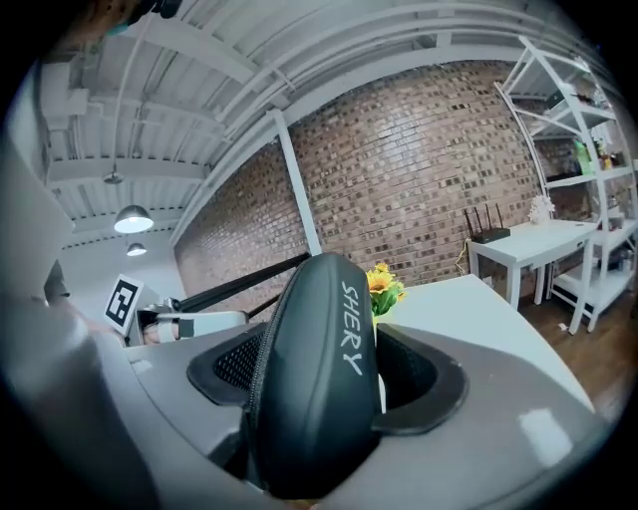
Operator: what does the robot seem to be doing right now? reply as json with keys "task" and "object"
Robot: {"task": "gripping or picking up an item held between the gripper's jaws", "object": "black zippered case with white lettering"}
Operator: For this photo, is the case located at x=316, y=374 or the spot at pixel x=221, y=241 closer to the camera?
Robot: case located at x=316, y=374
Operator: Give me the direct distance from the case located at x=316, y=374 to the spot at pixel x=454, y=295. Report lengths in centimetres. Roughly is fine. Leave out the unit.
Robot: 55
Operator: Order the spot at pixel x=447, y=270 and the spot at pixel x=252, y=146 by distance to the camera: which is closest?
Robot: spot at pixel x=447, y=270
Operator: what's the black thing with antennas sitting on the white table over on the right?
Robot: a wifi router
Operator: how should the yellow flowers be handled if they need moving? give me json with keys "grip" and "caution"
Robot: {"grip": "hold gently low down, by the stems or base", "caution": "don't squeeze or crush the petals"}
